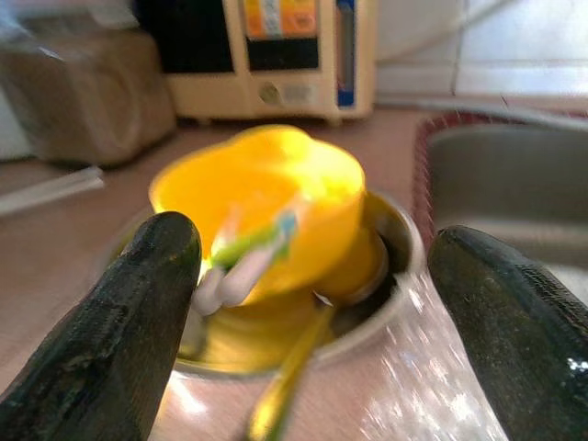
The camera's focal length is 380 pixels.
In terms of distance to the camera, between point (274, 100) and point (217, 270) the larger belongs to point (274, 100).
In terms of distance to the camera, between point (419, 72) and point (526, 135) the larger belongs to point (419, 72).
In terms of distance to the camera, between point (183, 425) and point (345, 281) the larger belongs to point (345, 281).
